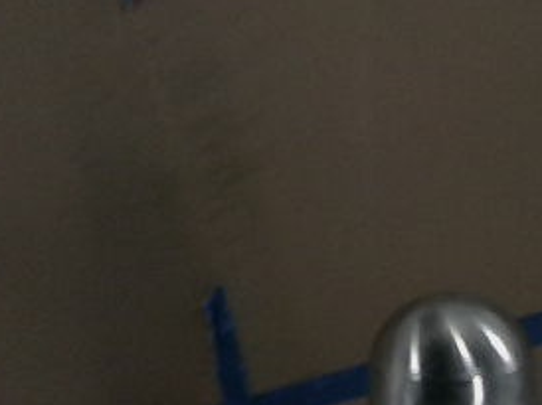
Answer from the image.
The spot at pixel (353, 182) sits 313 mm from the camera.
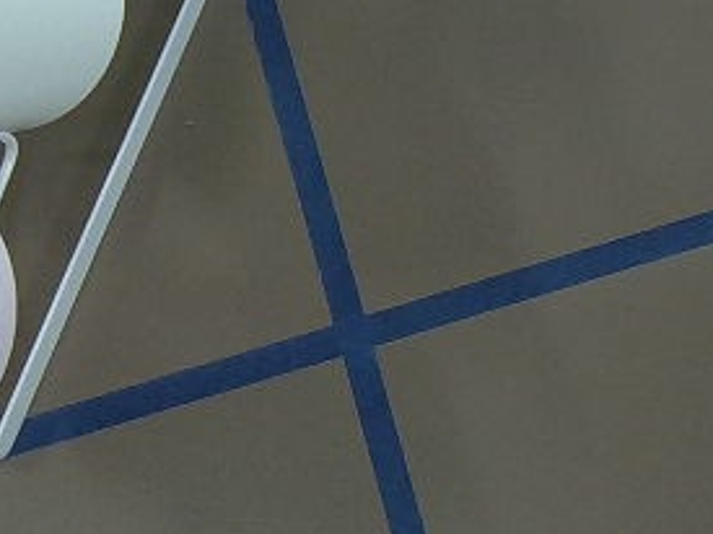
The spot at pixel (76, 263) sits 384 mm from the camera.
